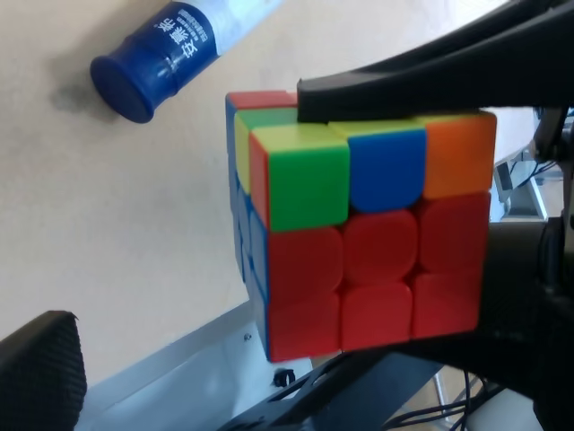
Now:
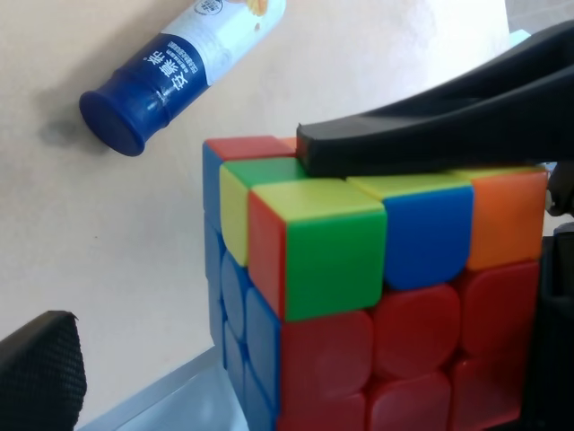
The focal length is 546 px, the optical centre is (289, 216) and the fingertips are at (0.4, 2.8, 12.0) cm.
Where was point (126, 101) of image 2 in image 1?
[136, 67]
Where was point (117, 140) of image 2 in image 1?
[126, 106]
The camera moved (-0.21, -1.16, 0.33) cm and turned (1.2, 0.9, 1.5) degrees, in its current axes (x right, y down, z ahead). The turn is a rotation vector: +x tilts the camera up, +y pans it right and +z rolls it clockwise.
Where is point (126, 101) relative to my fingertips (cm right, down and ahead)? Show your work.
In image 1: (136, 67)
Lens distortion: small
Without the rotation = (136, 67) rotated by (-1.2, -0.9, -1.5) degrees = (124, 83)
Parallax in y = 83 − 101 = -18 px
Pixels from centre = 83 − 216 = -133 px
Depth = (focal length × move down − pixels from centre × move ahead) / parallax = (546 × (-1.16) − (-133) × 0.33) / (-18) = (-633.36 − (-43.89)) / (-18) = -589.47 / (-18) = 32.7 cm
Right of the camera = (x − centre x) × depth / focal length = (126 − 289) × 32.7 / 546 = -9.8 cm
Down from the camera = (y − centre y) × depth / focal length = (101 − 216) × 32.7 / 546 = -6.9 cm
Offset = (right, down, depth) − fingertips = (-9.8, -6.9, 32.7) − (0.4, 2.8, 12.0) = (-10.2, -9.7, 20.7) cm
Between the fingers? no
